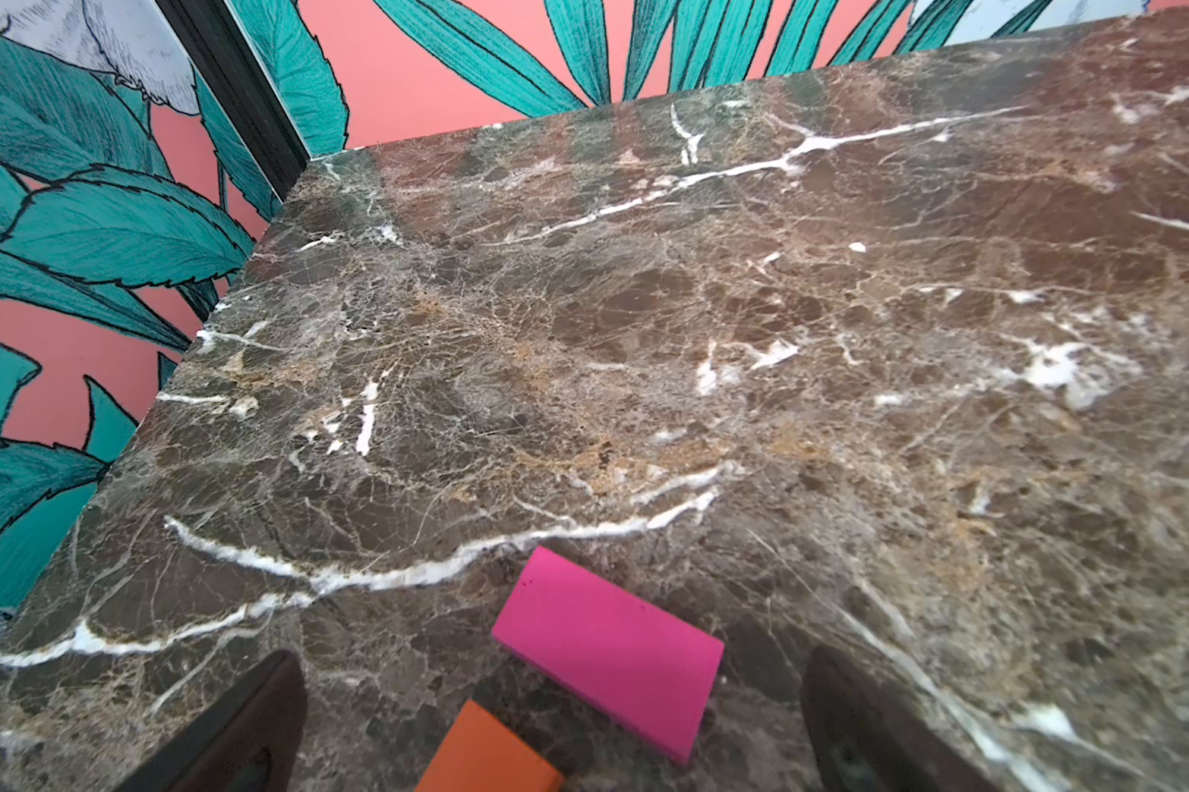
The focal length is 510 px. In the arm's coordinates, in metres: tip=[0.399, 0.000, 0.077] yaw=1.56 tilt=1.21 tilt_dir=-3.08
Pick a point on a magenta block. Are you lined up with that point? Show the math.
Magenta block: at (638, 662)
Where the gripper would land, going straight down: (590, 740)
Error right in the image ≈ 0.016 m
Error up in the image ≈ 0.013 m
Image right, in the arm's axes = (cos(yaw), sin(yaw)) = (cos(1.56), sin(1.56)) = (0.011, 1.000)
Image up, in the arm's axes = (-sin(yaw), cos(yaw)) = (-1.000, 0.011)
Move = error right × image right + error up × image up = 0.016 × (0.011, 1.000) + 0.013 × (-1.000, 0.011) = (-0.013, 0.016) m
New position = tip + move = (0.399, 0.000) + (-0.013, 0.016) = (0.386, 0.016) m
Length of the move = √((-0.013)² + 0.016²) = 0.021 m
Lined up (within 0.02 m)? 0.021 ≥ 0.02, so no
